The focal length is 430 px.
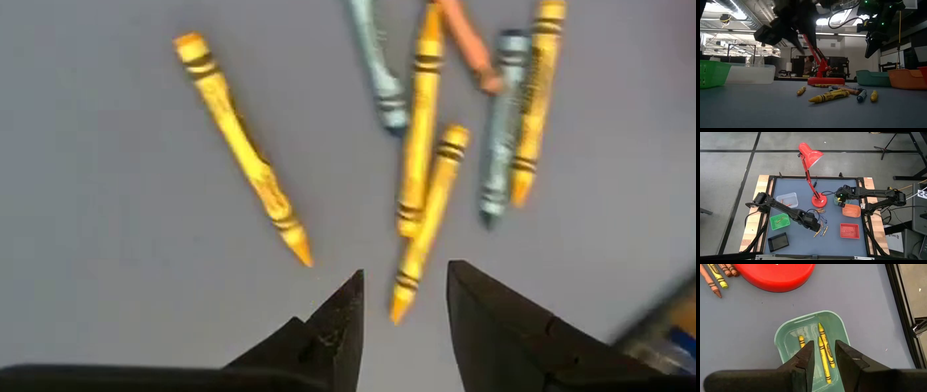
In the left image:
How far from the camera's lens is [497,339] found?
0.072 m

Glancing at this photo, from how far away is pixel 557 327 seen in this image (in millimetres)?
68

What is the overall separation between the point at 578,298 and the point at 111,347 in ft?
0.814

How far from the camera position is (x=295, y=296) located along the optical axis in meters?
0.179

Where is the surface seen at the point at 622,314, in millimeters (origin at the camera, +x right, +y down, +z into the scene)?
(184, 80, 281)

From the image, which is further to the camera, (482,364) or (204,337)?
(204,337)

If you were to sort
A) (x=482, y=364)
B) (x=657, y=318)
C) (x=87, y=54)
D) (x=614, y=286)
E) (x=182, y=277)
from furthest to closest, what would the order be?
(x=657, y=318)
(x=614, y=286)
(x=182, y=277)
(x=87, y=54)
(x=482, y=364)

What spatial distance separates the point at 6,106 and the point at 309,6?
97mm

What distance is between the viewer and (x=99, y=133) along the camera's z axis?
135mm

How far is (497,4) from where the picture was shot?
175 millimetres

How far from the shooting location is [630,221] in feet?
0.830

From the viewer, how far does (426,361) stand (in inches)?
8.72

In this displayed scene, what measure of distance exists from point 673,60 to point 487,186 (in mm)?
133

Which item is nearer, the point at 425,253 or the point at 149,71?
the point at 149,71

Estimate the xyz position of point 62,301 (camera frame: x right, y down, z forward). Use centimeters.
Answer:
(-9.7, 3.6, 14.5)

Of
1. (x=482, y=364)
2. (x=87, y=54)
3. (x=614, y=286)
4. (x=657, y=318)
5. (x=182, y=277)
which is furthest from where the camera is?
(x=657, y=318)

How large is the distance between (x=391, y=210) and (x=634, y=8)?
155mm

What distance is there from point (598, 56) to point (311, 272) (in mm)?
171

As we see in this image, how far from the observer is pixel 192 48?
130 mm

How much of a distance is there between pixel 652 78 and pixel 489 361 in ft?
0.726

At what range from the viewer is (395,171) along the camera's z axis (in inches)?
7.06

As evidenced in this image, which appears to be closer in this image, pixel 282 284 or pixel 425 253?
pixel 282 284

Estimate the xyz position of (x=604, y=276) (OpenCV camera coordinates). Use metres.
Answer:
(0.158, 0.050, 0.260)
